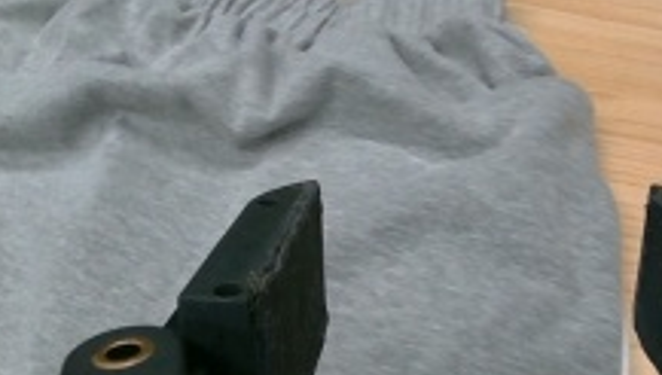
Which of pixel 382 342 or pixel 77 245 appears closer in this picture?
pixel 382 342

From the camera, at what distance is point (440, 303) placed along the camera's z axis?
180 mm

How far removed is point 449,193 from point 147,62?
16.2 centimetres

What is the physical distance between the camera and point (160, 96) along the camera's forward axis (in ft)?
0.867

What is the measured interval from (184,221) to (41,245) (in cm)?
5.2

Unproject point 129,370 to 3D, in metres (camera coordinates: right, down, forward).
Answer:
(-0.019, 0.018, 0.068)

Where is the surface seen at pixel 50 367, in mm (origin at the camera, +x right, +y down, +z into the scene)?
(-83, 55, 212)

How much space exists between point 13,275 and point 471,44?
0.187 metres

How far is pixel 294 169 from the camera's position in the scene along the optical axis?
24.1 centimetres

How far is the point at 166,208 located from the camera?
247 mm

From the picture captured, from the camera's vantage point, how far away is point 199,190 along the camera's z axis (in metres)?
0.252

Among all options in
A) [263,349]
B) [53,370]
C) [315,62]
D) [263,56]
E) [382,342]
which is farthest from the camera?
[263,56]

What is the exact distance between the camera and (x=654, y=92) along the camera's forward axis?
9.94 inches

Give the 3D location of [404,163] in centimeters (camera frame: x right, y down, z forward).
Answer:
(2.6, -0.8, 22.6)

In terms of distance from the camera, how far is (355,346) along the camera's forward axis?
0.180 meters

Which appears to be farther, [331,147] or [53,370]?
[331,147]

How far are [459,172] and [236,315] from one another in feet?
0.463

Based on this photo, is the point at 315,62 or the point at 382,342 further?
the point at 315,62

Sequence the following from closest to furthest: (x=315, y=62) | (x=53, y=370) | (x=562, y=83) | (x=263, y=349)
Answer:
1. (x=263, y=349)
2. (x=53, y=370)
3. (x=562, y=83)
4. (x=315, y=62)

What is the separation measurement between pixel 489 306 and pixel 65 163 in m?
0.182

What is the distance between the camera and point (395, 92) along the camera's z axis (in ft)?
0.780

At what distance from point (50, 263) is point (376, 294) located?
0.121 metres

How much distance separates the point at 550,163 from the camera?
0.203 metres
